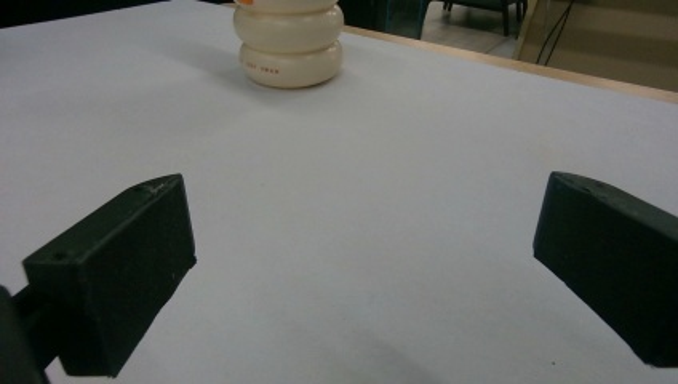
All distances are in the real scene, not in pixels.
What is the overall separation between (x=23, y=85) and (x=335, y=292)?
1.224 feet

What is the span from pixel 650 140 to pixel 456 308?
0.233 m

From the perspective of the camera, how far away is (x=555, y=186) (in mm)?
84

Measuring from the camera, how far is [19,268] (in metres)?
0.164

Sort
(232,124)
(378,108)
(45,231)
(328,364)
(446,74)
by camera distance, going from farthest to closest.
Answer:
1. (446,74)
2. (378,108)
3. (232,124)
4. (45,231)
5. (328,364)

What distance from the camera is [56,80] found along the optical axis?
338 millimetres

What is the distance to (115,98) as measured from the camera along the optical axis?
31.2 cm

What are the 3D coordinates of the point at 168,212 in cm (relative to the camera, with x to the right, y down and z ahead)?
(-3.7, 0.4, 7.5)

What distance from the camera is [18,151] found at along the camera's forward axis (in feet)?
0.800

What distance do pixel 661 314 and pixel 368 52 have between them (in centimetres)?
40.2

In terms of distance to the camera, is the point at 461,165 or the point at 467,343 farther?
the point at 461,165

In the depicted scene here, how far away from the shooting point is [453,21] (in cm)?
328.4

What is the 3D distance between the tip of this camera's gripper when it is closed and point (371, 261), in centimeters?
6.6

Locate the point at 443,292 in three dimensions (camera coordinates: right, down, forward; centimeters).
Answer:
(4.8, 4.6, 15.8)

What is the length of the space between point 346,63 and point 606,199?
1.148 ft

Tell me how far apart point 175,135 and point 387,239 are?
183mm

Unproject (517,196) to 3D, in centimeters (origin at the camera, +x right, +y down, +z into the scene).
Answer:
(10.9, 0.3, 21.1)

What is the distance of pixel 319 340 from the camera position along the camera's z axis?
140 mm

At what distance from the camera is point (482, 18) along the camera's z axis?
3.403 m

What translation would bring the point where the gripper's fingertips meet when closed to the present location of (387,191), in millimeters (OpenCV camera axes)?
(21, -7, 101)

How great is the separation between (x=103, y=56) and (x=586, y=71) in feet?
4.942

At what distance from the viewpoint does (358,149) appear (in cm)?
25.0

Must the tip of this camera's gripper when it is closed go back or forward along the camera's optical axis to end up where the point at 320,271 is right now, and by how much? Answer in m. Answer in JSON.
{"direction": "forward", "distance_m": 0.054}

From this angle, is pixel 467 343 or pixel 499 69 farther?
pixel 499 69

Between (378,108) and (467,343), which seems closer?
(467,343)

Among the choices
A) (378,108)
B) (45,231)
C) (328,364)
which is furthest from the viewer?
(378,108)

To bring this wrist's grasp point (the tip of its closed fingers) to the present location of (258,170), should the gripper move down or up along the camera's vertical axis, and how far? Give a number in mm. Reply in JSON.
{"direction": "up", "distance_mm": 21}
